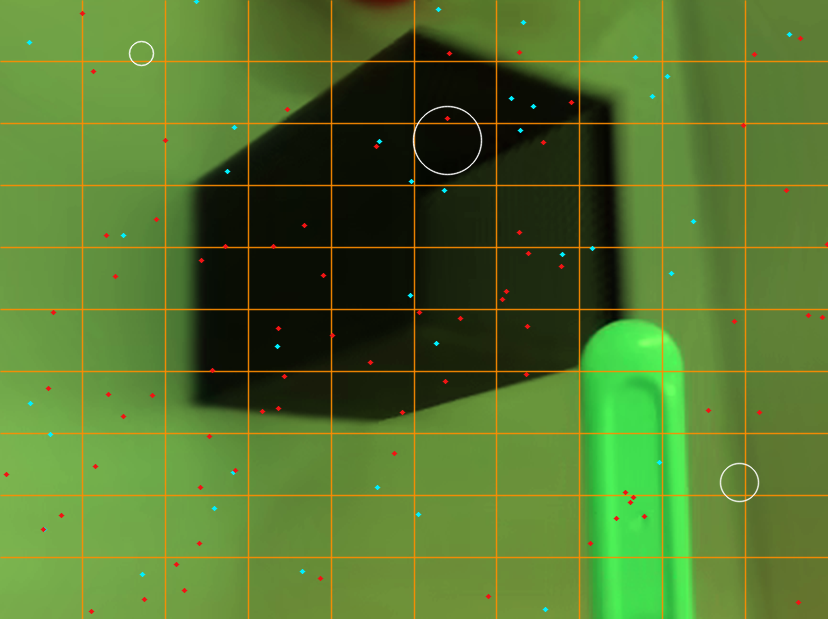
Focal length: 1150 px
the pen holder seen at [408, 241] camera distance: 27cm
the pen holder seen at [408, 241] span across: 13cm
